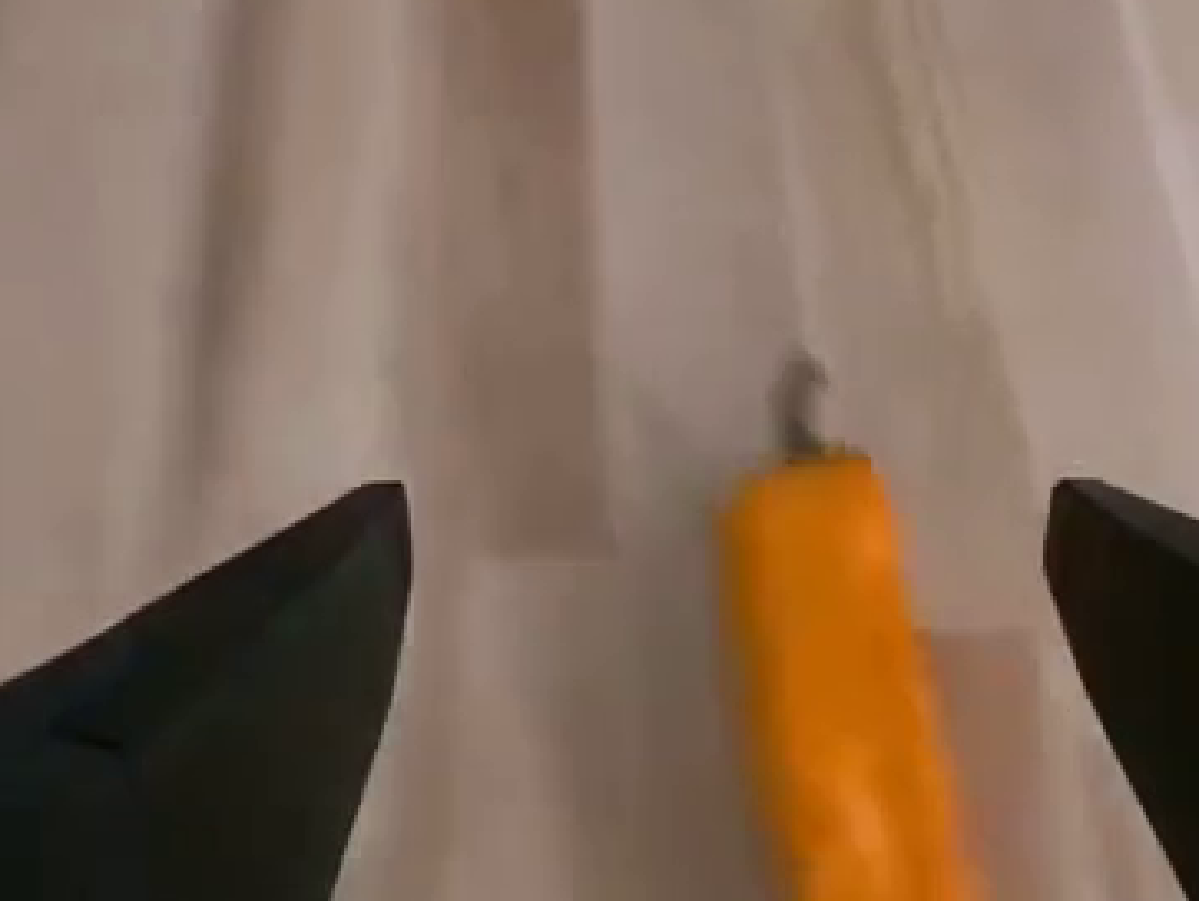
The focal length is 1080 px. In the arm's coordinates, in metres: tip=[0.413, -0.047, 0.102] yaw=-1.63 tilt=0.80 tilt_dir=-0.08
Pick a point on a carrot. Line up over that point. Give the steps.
Carrot: at (842, 690)
Where the gripper would land: (686, 675)
Gap right in the picture: about 0.025 m
Gap up in the picture: about -0.006 m
Picture right, in the arm's axes = (cos(yaw), sin(yaw)) = (cos(-1.63), sin(-1.63)) = (-0.059, -0.998)
Picture up, in the arm's axes = (-sin(yaw), cos(yaw)) = (0.998, -0.059)
Move = gap right * picture right + gap up * picture up = 0.025 * (-0.059, -0.998) + (-0.006) * (0.998, -0.059) = (-0.007, -0.025) m
New position = tip + move = (0.413, -0.047) + (-0.007, -0.025) = (0.406, -0.072) m
Distance to move = sqrt((-0.007)^2 + (-0.025)^2) = 0.026 m
Lined up already (within 0.02 m)? 0.026 >= 0.02, so no
